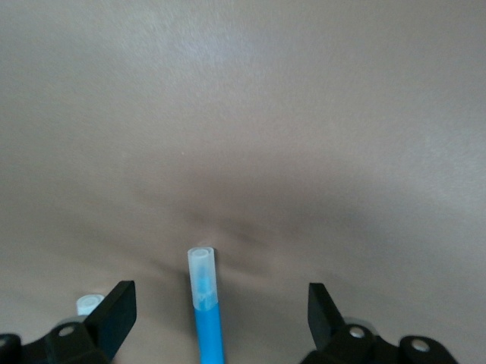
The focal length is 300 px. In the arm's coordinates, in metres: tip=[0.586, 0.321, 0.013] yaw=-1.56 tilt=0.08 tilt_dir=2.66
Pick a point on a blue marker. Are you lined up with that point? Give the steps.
Blue marker: pixel (207, 311)
Spot straight below the gripper: (228, 274)
Gap right in the image ≈ -0.011 m
Gap up in the image ≈ -0.020 m
Image right, in the arm's axes = (cos(yaw), sin(yaw)) = (cos(-1.56), sin(-1.56)) = (0.011, -1.000)
Image up, in the arm's axes = (-sin(yaw), cos(yaw)) = (1.000, 0.011)
Move = gap right × image right + gap up × image up = -0.011 × (0.011, -1.000) + (-0.020) × (1.000, 0.011) = (-0.020, 0.011) m
Goal = tip + move = (0.586, 0.321) + (-0.020, 0.011) = (0.566, 0.332) m
Distance to move = √((-0.020)² + 0.011²) = 0.023 m
Lined up (within 0.02 m)? 0.023 ≥ 0.02, so no
